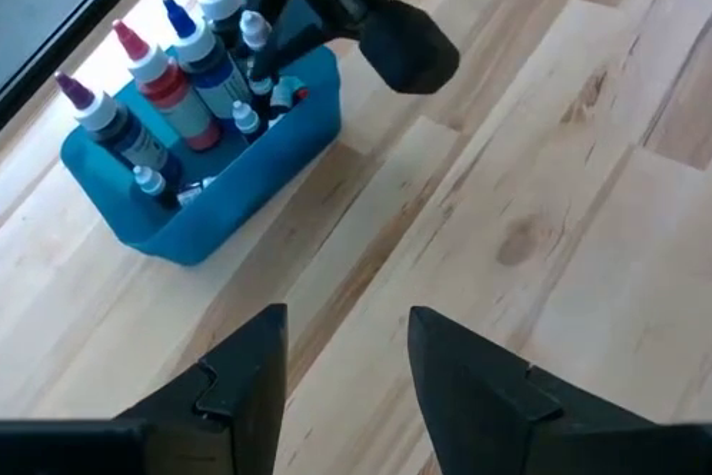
Lateral shift needed to align the end effector with the small red bottle?
114 mm to the left.
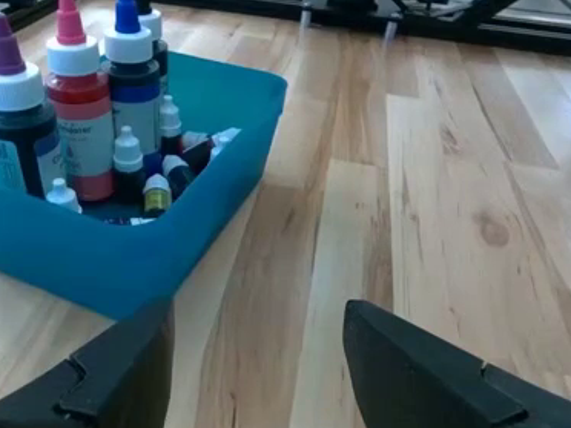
Lateral shift needed to align the end effector with the white cap at x=129, y=158?
65 mm to the left.
